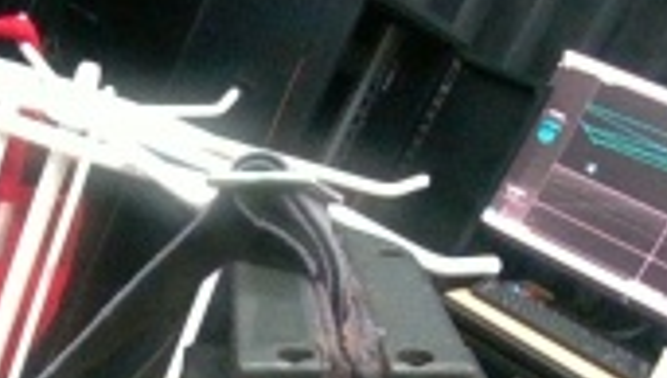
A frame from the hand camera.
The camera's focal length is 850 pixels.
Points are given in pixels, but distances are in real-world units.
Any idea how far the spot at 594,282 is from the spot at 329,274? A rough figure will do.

As the crow flies, the spot at 594,282 to the spot at 329,274 is 153cm.

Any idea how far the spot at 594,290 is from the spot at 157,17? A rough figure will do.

As the crow flies, the spot at 594,290 to the spot at 157,17 is 95cm.

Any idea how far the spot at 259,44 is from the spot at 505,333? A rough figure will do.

As the crow flies, the spot at 259,44 to the spot at 505,333 is 81cm.

